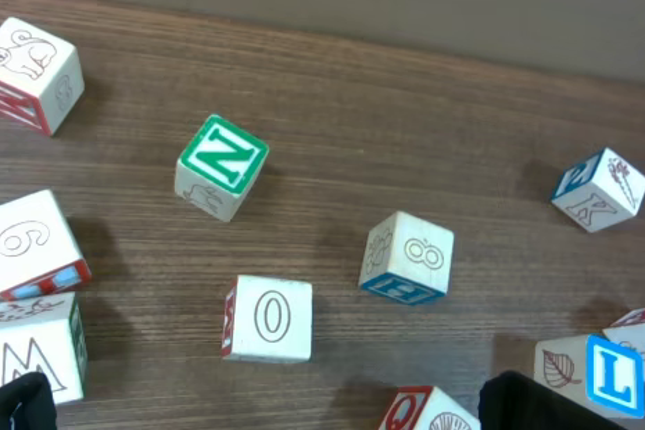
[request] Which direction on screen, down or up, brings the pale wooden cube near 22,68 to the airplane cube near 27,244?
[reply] down
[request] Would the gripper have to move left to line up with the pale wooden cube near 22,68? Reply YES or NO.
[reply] YES
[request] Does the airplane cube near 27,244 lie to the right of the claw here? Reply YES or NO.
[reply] NO
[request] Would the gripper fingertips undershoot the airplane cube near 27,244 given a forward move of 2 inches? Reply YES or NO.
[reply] YES
